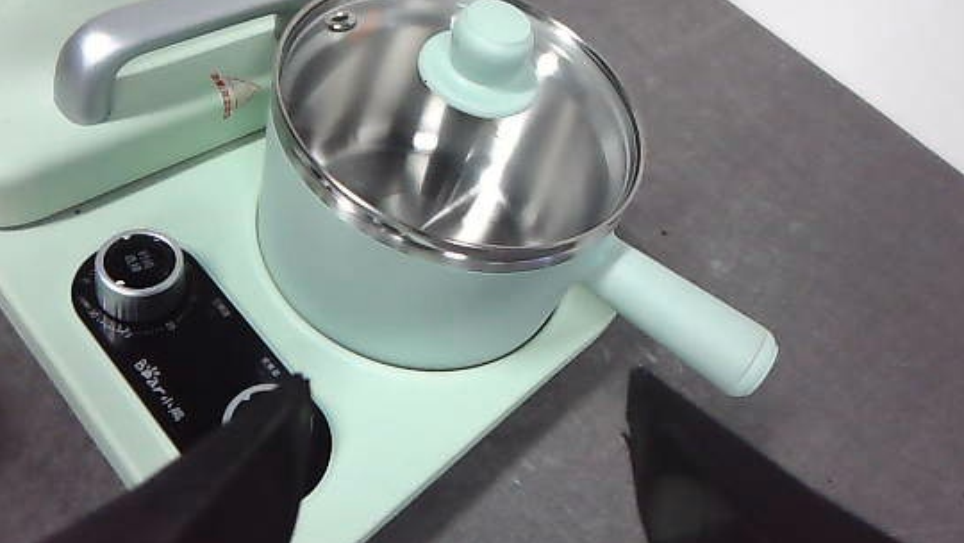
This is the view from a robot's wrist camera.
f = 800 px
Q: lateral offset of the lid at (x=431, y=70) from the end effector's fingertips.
0.6 in left.
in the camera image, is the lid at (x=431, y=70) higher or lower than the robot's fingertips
Higher.
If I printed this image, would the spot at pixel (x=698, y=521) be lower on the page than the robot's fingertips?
Yes.
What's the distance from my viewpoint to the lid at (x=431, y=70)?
Approx. 12.2 in.
